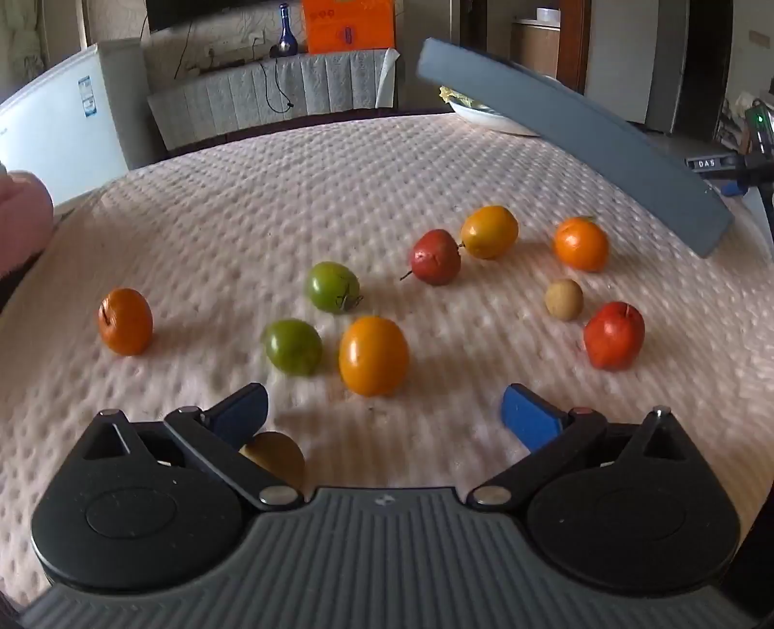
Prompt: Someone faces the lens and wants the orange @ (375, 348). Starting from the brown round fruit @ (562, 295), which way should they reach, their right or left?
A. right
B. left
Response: A

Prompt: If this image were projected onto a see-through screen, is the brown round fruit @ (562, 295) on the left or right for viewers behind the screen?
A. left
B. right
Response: A

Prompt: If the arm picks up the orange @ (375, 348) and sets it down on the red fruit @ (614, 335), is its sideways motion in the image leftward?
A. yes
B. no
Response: B

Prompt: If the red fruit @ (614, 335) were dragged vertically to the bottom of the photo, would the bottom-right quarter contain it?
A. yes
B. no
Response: A

